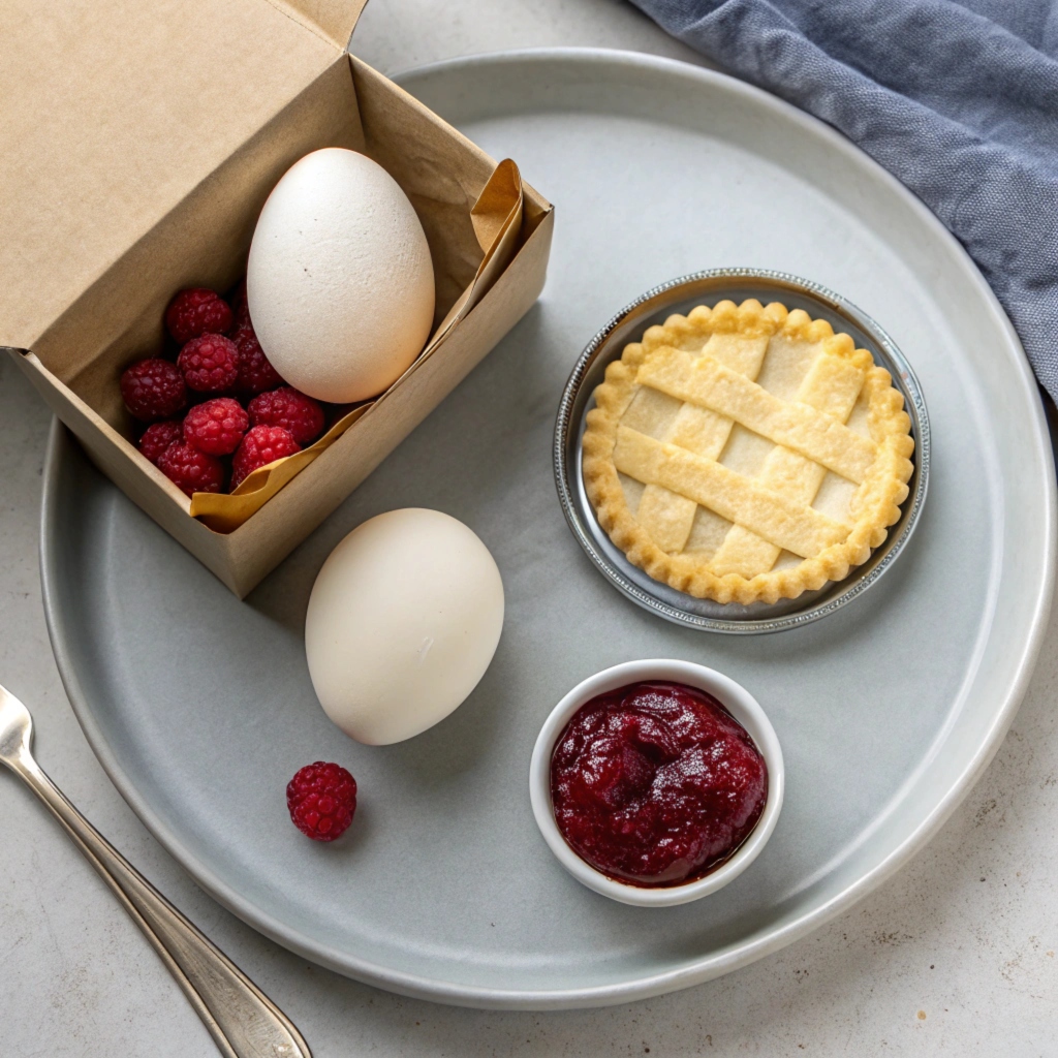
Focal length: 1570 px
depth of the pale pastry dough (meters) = 0.382
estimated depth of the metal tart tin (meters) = 0.394
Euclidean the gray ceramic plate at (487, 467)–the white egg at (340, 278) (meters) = 0.064
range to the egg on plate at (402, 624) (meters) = 0.342
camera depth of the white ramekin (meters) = 0.356
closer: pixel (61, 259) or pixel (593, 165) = pixel (61, 259)
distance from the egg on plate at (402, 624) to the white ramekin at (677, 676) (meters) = 0.064
